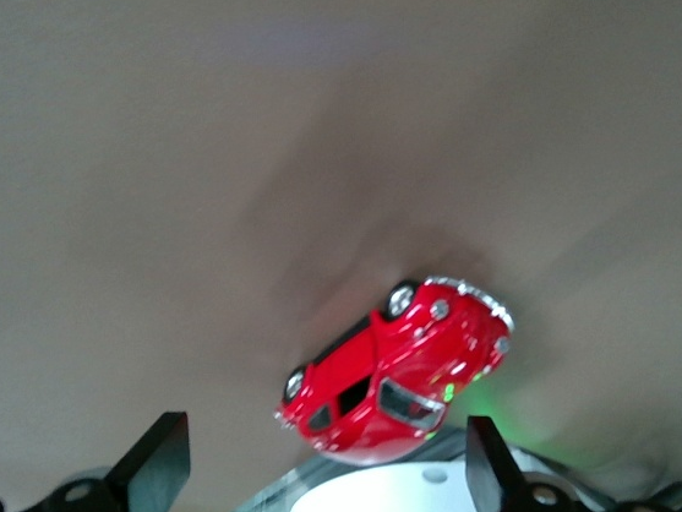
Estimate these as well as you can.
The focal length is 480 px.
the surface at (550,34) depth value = 12.0 cm.
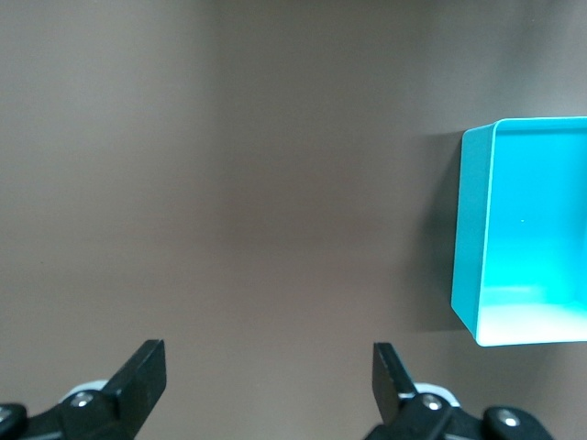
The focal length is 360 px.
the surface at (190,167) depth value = 54.7 cm.
